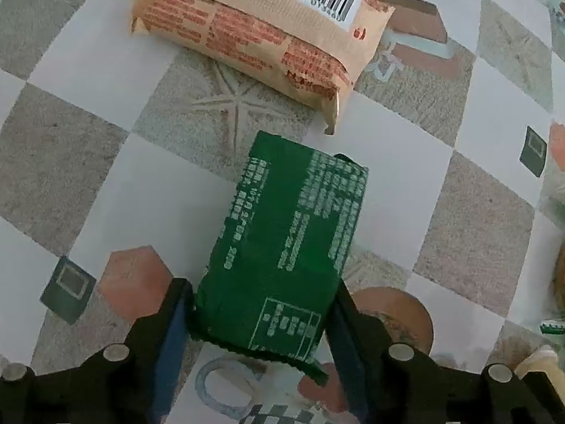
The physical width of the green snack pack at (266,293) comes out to 4.2 cm.
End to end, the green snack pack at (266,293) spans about 7.3 cm.
